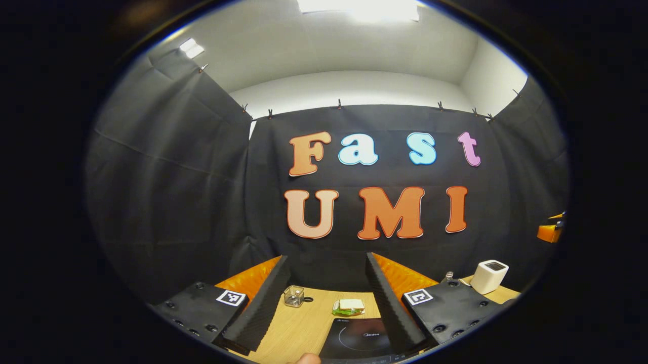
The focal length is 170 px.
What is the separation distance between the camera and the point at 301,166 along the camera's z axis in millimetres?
933

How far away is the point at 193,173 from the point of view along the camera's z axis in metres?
0.557

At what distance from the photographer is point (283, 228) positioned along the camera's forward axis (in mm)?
901

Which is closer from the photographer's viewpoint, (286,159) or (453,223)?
(453,223)

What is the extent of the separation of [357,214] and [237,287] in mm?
757

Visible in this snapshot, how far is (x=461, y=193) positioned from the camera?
640 millimetres

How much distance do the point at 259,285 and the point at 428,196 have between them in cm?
84.9

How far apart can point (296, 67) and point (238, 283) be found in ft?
7.907

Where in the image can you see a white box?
(490, 276)

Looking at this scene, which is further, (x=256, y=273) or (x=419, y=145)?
(x=419, y=145)

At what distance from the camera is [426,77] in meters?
1.389

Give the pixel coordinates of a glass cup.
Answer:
(293, 296)

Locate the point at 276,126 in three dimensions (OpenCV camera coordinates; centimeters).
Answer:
(-33.0, -45.5, 104.5)

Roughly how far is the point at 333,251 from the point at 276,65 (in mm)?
2413

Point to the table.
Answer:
[309, 323]

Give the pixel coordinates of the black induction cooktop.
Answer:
(360, 338)

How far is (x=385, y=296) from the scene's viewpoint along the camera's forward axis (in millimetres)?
80

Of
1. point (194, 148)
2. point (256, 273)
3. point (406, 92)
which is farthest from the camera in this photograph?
point (406, 92)

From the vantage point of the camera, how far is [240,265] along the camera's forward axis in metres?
0.725

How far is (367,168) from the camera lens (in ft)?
2.706

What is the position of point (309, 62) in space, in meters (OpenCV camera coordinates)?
(-0.174, -1.775, 1.533)
